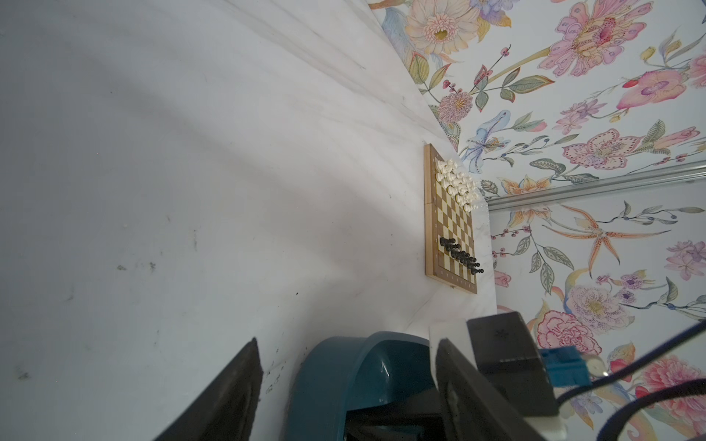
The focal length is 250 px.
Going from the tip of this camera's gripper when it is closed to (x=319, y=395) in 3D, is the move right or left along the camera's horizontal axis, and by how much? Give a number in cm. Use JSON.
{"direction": "left", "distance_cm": 2.0}

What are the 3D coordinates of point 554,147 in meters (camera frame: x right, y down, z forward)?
(0.566, -0.173, 0.684)

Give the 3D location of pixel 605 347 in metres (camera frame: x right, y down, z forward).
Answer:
(0.655, 0.320, 0.636)

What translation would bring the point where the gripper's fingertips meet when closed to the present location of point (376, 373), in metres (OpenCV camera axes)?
(0.030, 0.112, 0.179)

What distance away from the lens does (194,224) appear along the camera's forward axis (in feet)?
0.53

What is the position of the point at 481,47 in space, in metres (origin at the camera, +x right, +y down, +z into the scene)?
(0.262, -0.312, 0.494)

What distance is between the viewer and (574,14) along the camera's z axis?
1.410 ft

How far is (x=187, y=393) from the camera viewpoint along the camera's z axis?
146 millimetres

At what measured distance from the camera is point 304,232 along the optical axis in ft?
0.76

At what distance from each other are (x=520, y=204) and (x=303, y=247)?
91.8 centimetres

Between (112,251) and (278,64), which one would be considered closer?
(112,251)

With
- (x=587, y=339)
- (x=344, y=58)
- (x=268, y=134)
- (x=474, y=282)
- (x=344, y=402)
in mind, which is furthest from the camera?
(x=587, y=339)

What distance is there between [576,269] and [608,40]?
1.833 ft

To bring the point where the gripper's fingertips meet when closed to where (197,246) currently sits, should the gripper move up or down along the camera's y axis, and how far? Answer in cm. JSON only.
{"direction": "up", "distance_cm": 3.1}

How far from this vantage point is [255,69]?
0.22 metres

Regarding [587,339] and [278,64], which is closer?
[278,64]

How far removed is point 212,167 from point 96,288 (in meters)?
0.09

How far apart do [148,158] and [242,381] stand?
0.451ft

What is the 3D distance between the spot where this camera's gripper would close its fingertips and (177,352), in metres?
0.12

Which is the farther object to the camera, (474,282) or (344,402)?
(474,282)

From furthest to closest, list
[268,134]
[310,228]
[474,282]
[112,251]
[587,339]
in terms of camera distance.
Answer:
[587,339] → [474,282] → [310,228] → [268,134] → [112,251]

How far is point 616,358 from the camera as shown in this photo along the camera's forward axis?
0.62m

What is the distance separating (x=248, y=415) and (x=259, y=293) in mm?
110

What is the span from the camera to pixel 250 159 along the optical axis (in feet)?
0.66

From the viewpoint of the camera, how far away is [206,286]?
0.16 m

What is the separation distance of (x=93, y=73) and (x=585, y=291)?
1.02m

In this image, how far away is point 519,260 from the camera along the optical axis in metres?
0.83
